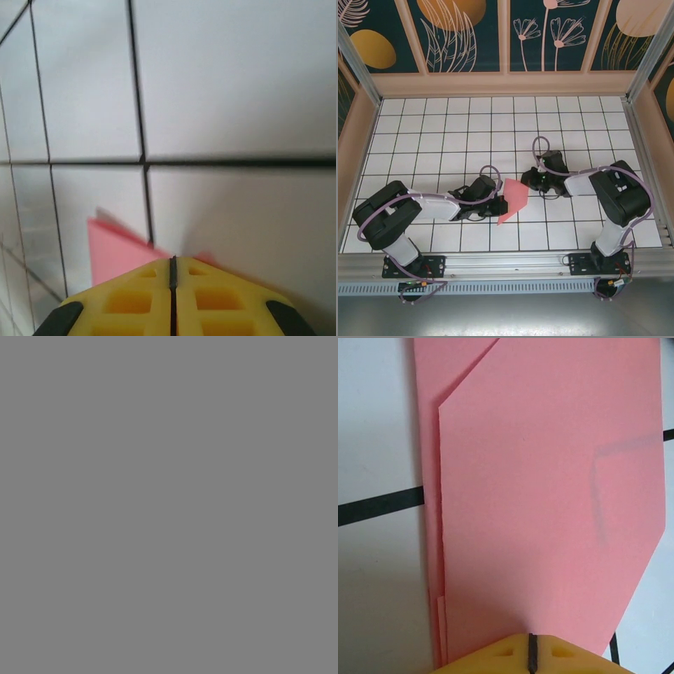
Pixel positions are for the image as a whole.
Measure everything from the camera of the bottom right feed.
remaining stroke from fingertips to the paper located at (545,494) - 21 mm
